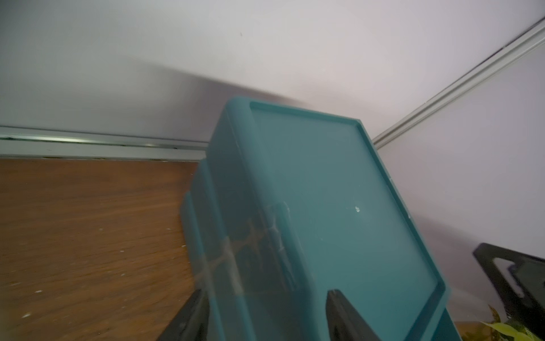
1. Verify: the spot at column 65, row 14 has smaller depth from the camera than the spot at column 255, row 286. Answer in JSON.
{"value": false}
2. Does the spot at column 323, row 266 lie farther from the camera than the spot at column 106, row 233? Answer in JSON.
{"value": false}
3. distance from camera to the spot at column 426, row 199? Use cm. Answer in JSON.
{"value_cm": 54.6}
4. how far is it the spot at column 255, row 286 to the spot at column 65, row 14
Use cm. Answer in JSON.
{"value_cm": 27.6}
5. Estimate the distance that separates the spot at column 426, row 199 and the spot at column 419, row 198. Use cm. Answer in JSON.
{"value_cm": 1.6}
